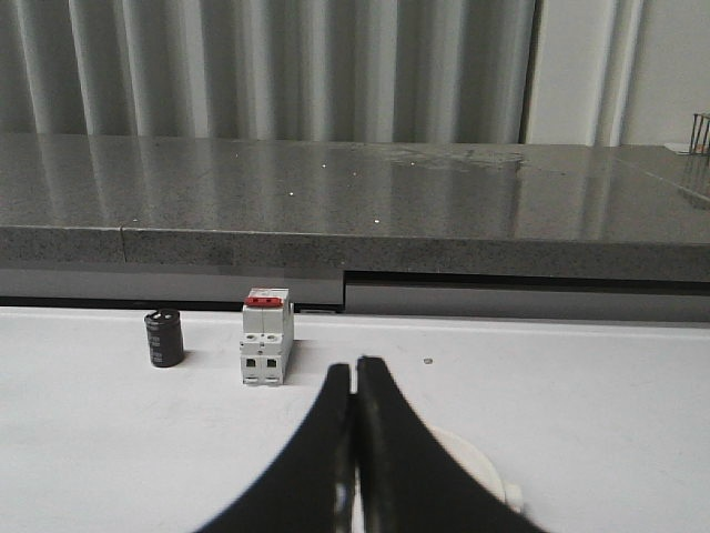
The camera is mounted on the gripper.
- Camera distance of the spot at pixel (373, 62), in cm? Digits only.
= 108.3
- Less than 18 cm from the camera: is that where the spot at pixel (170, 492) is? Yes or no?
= No
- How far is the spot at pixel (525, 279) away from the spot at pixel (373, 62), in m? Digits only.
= 0.656
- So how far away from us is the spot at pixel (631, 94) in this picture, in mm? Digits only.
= 1075
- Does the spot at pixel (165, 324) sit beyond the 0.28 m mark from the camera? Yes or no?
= Yes
